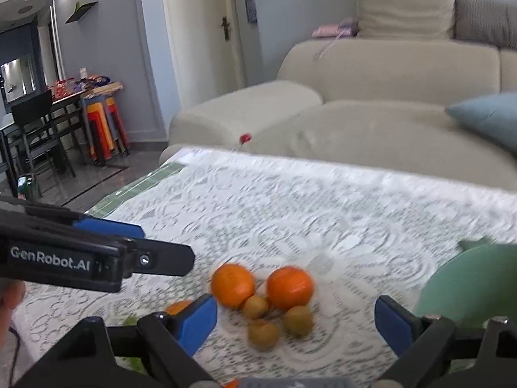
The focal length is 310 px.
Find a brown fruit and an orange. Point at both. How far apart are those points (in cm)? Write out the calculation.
Brown fruit: at (263, 332), depth ~ 25.3 cm
Orange: at (291, 286), depth ~ 27.8 cm
Gap across the image ~ 4.3 cm
Depth gap = 27.8 - 25.3 = 2.5 cm
Total distance = sqrt(gap across the image**2 + depth gap**2) = sqrt(4.3**2 + 2.5**2) = 5.0 cm
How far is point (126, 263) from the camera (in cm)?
12.7
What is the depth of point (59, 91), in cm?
229.8
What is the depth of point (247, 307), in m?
0.286
